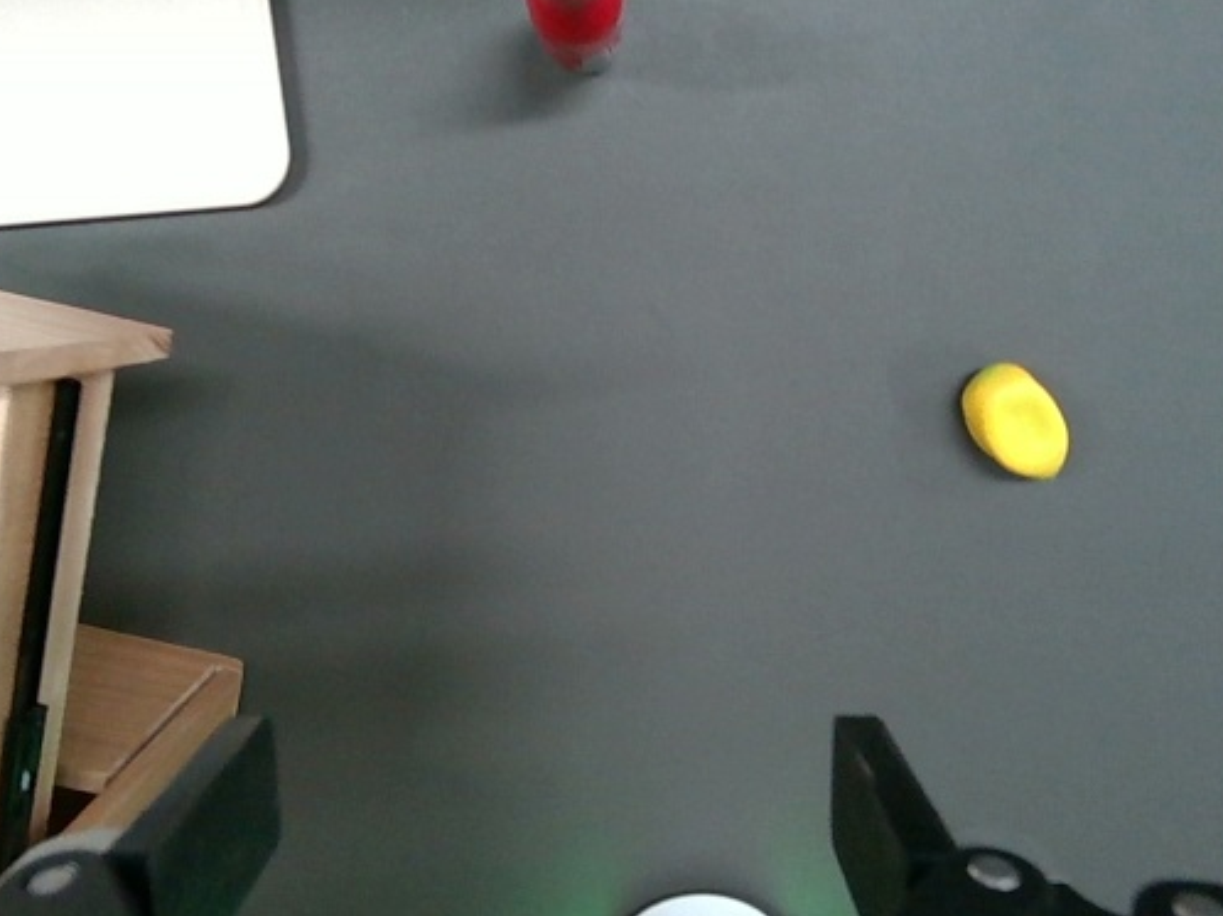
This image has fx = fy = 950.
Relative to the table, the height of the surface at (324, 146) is 0 cm.
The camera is 64 cm above the table.
